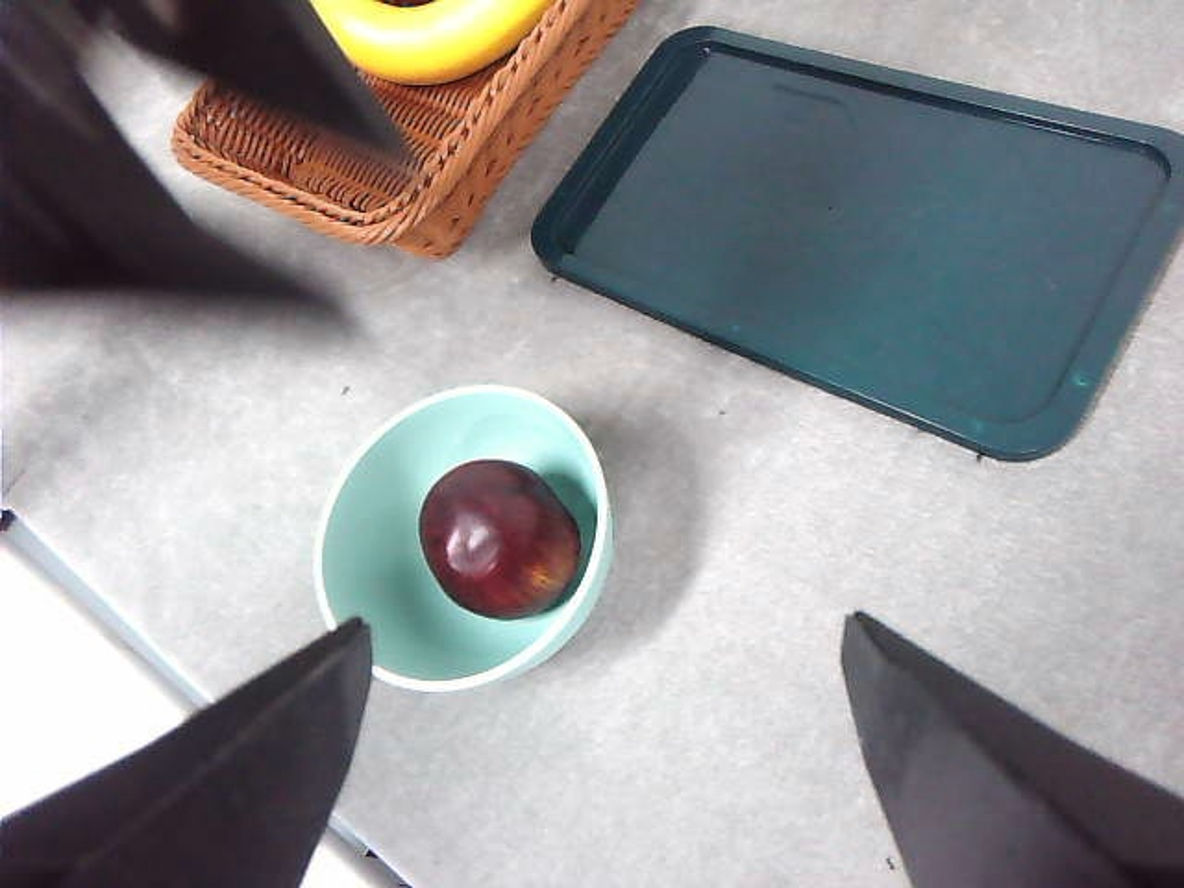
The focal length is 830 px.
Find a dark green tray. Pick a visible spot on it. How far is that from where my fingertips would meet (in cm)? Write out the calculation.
Where the fingertips would meet: at (613, 641), depth: about 12.3 cm
Dark green tray: at (870, 232), depth: about 37.4 cm
Forward = object depth - fingertip depth = 37.4 - 12.3 = 25.1 cm
Right of the fingertips: about 11.7 cm
Down from the fingertips: about -12.3 cm
Total distance = sqrt(forward^2 + right^2 + down^2) = sqrt(25.1^2 + 11.7^2 + (-12.3)^2) = 30.3 cm
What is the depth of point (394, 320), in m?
0.439
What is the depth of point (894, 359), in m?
0.345
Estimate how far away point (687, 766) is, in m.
0.309
